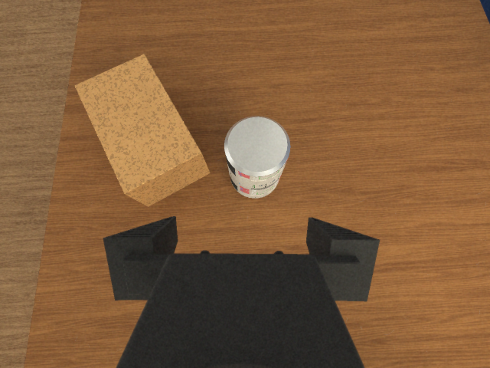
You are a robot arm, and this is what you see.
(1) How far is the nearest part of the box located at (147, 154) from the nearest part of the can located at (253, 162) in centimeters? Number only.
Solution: 3.0
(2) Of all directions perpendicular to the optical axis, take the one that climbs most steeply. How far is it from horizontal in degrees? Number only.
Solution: 16
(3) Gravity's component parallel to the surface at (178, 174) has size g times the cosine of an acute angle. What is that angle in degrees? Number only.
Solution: 0
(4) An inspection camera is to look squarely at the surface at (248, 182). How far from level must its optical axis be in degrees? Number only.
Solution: 0
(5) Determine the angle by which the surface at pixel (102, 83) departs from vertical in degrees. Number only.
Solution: 90
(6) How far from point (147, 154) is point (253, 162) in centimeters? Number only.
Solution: 13.5
